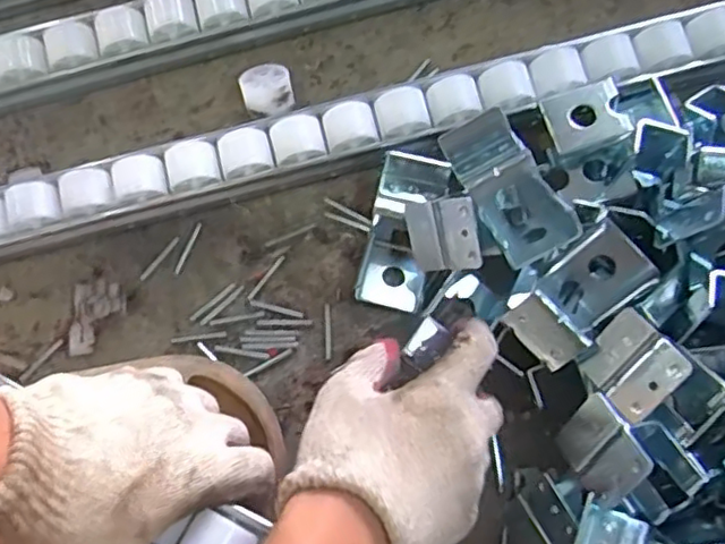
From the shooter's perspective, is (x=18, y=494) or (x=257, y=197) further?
(x=257, y=197)

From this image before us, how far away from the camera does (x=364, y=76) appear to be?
1.684ft

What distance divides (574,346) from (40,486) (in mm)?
282

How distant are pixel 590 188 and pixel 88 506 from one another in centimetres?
34.1

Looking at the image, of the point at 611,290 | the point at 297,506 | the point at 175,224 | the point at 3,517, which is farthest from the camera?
the point at 175,224

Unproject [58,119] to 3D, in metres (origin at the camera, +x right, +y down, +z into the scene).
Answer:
(-0.224, -0.112, 0.519)

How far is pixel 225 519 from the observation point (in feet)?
1.152

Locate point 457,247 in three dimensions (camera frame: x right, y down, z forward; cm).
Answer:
(5.8, -1.5, 43.5)

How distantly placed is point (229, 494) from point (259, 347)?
13.9 centimetres

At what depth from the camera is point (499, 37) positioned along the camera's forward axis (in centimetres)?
51.7

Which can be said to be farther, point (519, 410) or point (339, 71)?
point (339, 71)

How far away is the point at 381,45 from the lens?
0.519 meters

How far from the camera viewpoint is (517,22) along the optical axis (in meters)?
0.519

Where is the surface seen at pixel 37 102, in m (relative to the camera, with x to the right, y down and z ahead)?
(-0.237, -0.124, 0.516)

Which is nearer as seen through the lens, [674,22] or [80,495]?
[80,495]

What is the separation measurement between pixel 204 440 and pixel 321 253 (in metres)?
0.178

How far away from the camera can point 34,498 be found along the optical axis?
297mm

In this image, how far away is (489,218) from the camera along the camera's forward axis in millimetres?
443

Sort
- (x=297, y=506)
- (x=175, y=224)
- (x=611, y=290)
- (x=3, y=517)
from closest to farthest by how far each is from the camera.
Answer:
(x=3, y=517) → (x=297, y=506) → (x=611, y=290) → (x=175, y=224)

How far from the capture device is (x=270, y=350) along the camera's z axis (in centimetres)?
47.6

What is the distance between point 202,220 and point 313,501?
0.774 feet

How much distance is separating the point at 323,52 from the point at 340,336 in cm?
20.8

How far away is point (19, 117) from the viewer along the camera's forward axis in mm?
518
